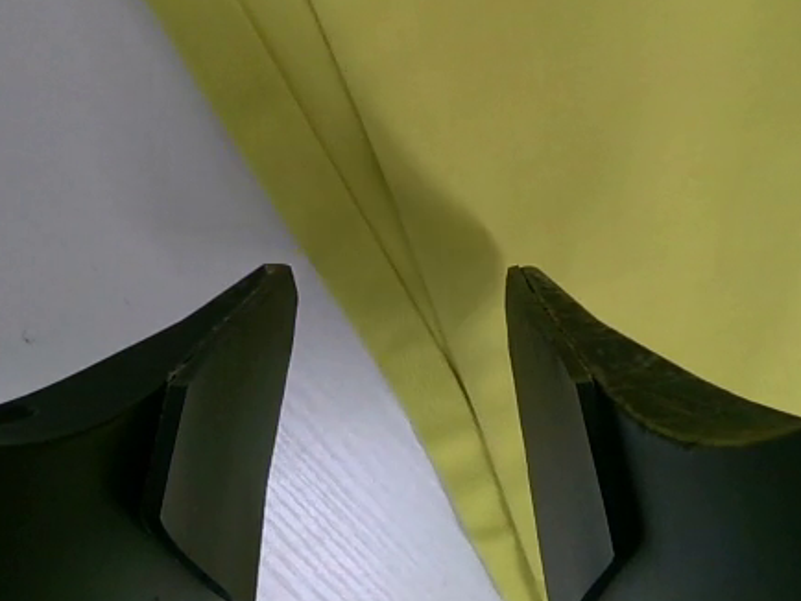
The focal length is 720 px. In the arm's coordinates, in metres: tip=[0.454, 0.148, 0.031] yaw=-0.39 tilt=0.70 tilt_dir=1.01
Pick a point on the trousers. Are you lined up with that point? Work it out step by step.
Trousers: pixel (659, 24)
Going straight down, the gripper lands at: (390, 263)
Offset right in the image ~ 0.056 m
Offset up in the image ~ 0.051 m
Image right, in the arm's axes = (cos(yaw), sin(yaw)) = (cos(-0.39), sin(-0.39)) = (0.925, -0.380)
Image up, in the arm's axes = (-sin(yaw), cos(yaw)) = (0.380, 0.925)
Move = offset right * image right + offset up * image up = 0.056 * (0.925, -0.380) + 0.051 * (0.380, 0.925) = (0.071, 0.026) m
New position = tip + move = (0.454, 0.148) + (0.071, 0.026) = (0.525, 0.174) m
Length of the move = sqrt(0.071**2 + 0.026**2) = 0.076 m
Lined up (within 0.02 m)? 0.076 >= 0.02, so no
